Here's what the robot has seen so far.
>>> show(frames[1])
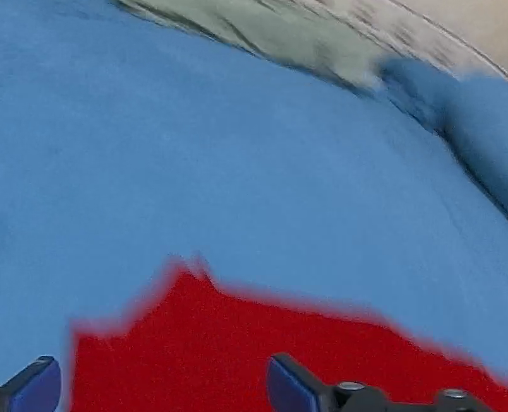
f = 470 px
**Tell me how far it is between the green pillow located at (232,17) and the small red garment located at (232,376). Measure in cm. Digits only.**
100.9

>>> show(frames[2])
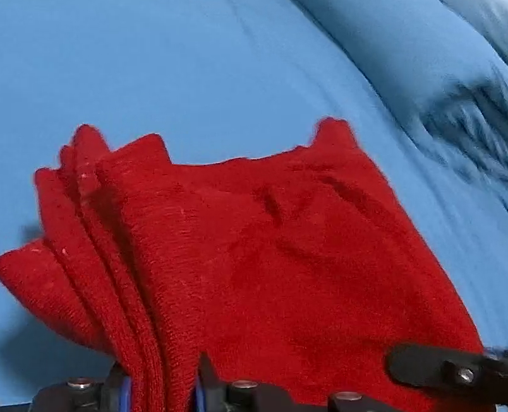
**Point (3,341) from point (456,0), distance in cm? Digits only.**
89.9

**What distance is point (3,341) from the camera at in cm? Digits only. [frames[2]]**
21.3

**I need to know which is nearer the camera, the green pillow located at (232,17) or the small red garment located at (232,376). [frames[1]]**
small red garment

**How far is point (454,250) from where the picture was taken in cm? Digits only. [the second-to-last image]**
56.5

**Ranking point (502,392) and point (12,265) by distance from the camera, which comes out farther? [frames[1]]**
point (502,392)

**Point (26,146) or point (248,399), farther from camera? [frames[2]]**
point (26,146)

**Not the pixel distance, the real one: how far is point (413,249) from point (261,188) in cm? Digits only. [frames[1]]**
19.1

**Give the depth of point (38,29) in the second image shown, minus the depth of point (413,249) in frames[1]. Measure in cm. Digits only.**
-9.4

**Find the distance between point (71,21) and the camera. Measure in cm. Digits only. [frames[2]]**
45.6

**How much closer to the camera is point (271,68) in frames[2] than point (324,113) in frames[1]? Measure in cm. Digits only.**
25.5

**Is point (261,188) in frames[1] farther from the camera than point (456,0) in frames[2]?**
no

